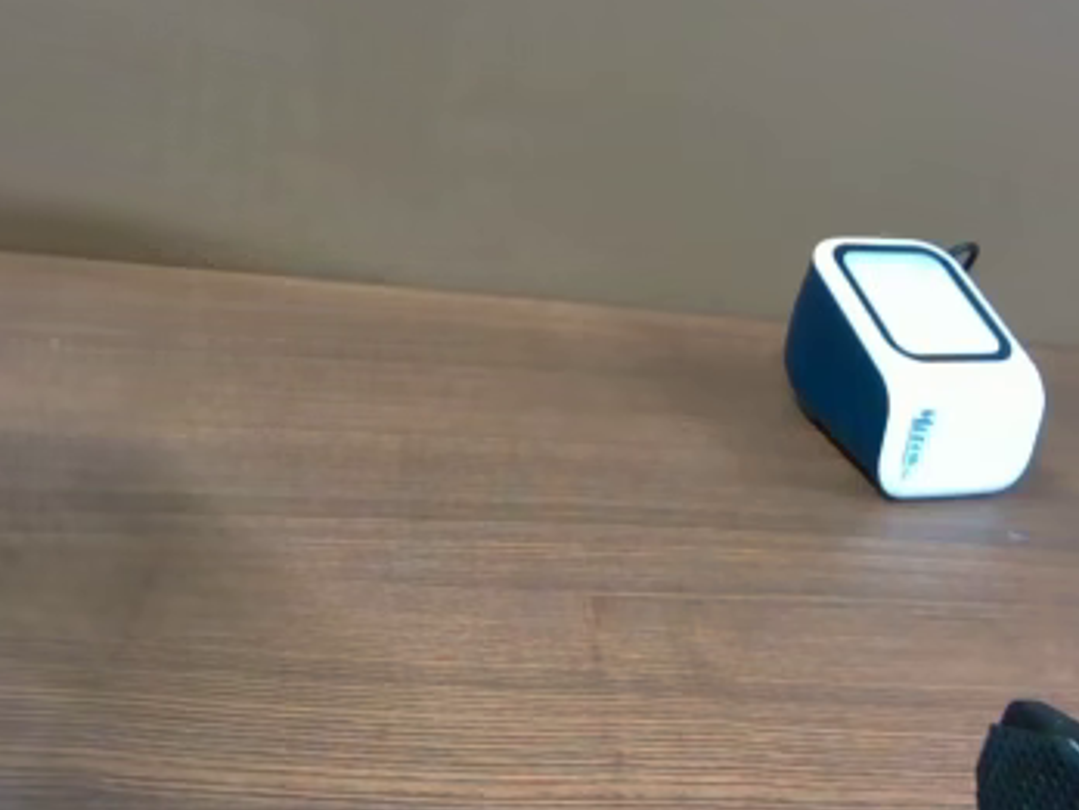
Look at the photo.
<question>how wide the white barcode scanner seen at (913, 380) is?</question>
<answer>14.2 cm.</answer>
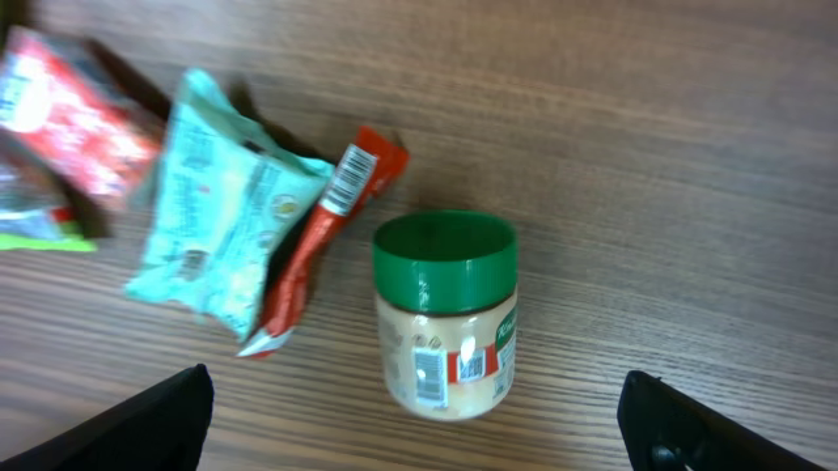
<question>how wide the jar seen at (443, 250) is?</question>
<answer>5.9 cm.</answer>
